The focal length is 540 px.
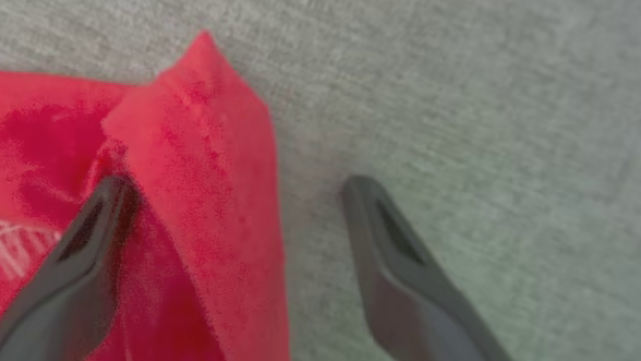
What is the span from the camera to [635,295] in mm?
111

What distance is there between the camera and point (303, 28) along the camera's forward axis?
101 mm

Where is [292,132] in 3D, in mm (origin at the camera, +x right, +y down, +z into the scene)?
(-5, -9, 101)

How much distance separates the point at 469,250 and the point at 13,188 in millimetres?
87

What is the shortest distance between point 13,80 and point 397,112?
7.4 cm

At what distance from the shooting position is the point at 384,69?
103 millimetres

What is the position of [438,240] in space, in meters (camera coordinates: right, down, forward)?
(0.022, 0.011, 0.105)

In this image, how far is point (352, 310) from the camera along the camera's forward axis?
10.4 cm

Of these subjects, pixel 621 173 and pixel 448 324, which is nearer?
pixel 448 324

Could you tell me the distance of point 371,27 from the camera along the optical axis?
102 millimetres

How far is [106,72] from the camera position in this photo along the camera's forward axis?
0.317 ft

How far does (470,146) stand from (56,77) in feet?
0.262

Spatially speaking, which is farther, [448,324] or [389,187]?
[389,187]

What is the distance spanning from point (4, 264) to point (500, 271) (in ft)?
0.311

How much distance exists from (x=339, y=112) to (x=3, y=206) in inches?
2.63

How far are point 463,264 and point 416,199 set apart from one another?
0.050 feet

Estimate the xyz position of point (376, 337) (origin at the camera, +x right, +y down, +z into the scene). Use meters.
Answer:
(0.009, 0.025, 0.088)

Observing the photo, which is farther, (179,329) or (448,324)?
(179,329)

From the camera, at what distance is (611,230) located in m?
0.109

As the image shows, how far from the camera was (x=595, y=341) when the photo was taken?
11.0 centimetres

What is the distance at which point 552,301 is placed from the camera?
0.109 meters
